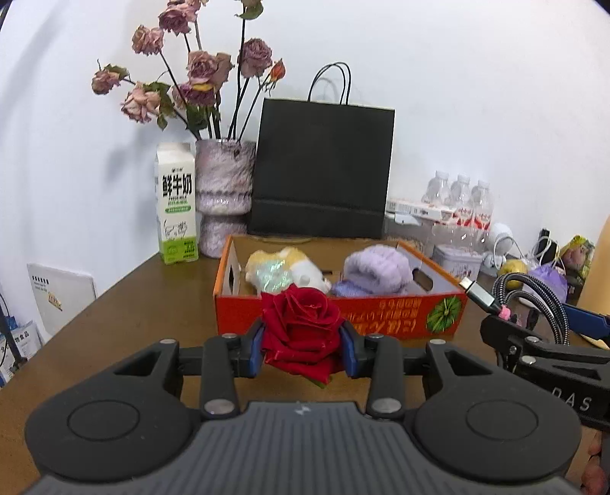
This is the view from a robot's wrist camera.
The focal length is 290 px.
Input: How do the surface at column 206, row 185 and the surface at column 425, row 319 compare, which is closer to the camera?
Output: surface at column 425, row 319
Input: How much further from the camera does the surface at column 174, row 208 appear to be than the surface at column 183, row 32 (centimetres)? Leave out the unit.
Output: 16.1
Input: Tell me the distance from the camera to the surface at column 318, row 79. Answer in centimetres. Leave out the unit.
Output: 54.6
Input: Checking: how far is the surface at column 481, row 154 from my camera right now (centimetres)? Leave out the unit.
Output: 57.7
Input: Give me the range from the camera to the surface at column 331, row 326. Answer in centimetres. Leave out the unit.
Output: 12.8
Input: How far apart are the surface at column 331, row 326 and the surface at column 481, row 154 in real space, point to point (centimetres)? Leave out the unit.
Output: 68.4
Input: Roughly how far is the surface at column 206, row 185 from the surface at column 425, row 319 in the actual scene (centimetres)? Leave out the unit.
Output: 43.6
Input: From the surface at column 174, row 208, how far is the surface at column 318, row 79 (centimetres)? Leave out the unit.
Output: 41.2
